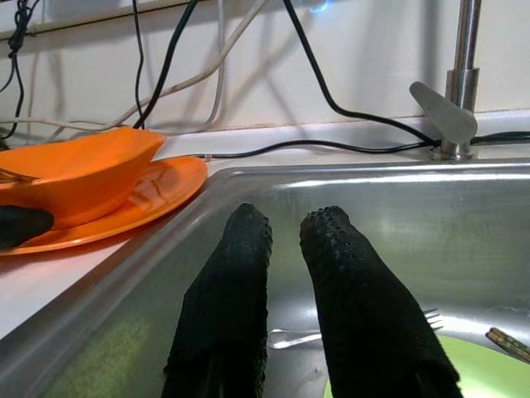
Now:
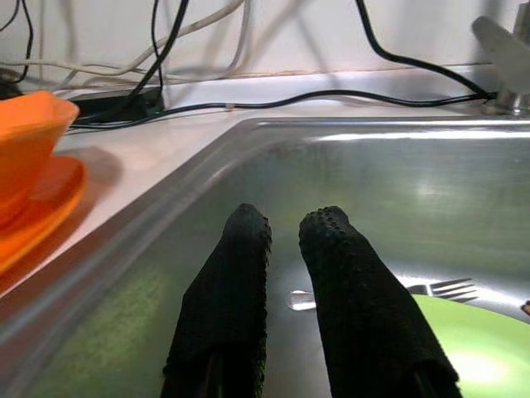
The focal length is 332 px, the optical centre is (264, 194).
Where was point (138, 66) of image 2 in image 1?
[123, 122]
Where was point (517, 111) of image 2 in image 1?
[458, 157]
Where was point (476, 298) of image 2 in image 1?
[442, 327]
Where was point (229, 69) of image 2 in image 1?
[207, 123]
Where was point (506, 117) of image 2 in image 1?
[450, 162]
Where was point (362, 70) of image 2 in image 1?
[325, 122]
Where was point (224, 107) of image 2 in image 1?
[203, 157]
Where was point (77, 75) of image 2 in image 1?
[64, 131]
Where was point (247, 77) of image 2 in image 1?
[223, 130]
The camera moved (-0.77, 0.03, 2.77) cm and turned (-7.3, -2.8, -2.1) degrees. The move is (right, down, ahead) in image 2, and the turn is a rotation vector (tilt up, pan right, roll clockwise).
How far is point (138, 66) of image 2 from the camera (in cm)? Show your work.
Same point in image 1: (123, 122)
Lens distortion: small
Without the rotation = (123, 122) rotated by (7.3, 2.8, 2.1) degrees = (140, 73)
Disparity in y = 73 - 66 = 7 px, too small to triangulate
Estimated depth: about 45.3 cm
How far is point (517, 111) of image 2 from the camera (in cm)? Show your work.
Same point in image 1: (458, 157)
Lens distortion: small
Without the rotation = (458, 157) rotated by (7.3, 2.8, 2.1) degrees = (487, 119)
Disparity in x = 487 - 517 = -30 px
Pixels from centre = 487 - 264 = 223 px
Depth = (focal length * move right - pixels from centre * move ahead) / disparity = (332 * (-0.77) - 223 * 2.77) / (-30) = (-255.64 - 617.71) / (-30) = -873.35 / (-30) = 29.1 cm
